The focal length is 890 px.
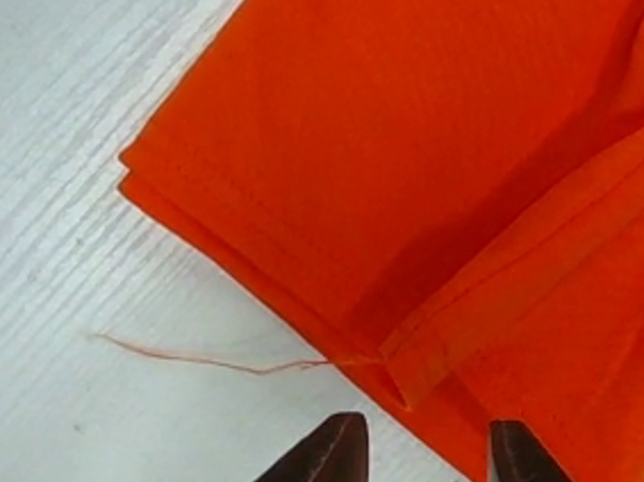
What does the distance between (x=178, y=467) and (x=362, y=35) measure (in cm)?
14.4

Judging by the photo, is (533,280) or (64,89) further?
(64,89)

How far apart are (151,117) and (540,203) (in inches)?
4.52

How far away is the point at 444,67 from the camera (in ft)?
0.864

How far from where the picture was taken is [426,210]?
26.8cm

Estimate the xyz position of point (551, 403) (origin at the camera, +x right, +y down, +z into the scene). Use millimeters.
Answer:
(72, 51, 270)

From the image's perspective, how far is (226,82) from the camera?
262mm

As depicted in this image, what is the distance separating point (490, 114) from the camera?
26.5cm

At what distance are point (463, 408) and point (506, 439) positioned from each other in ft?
0.475

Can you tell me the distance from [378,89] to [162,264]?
0.271 ft

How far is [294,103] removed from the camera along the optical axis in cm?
26.3

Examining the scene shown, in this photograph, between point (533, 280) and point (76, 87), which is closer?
point (533, 280)

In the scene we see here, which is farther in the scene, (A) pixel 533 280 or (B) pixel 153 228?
(B) pixel 153 228

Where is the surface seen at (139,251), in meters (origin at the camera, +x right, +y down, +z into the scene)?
(-0.053, 0.004, 0.276)

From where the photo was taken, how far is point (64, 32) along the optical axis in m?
0.269

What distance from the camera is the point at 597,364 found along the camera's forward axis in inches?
10.54

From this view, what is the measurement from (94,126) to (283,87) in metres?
0.056

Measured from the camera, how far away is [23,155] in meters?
0.273

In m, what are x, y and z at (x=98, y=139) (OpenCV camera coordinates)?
(-0.063, -0.028, 0.272)

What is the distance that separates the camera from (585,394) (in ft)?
0.880

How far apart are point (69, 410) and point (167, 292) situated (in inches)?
1.88
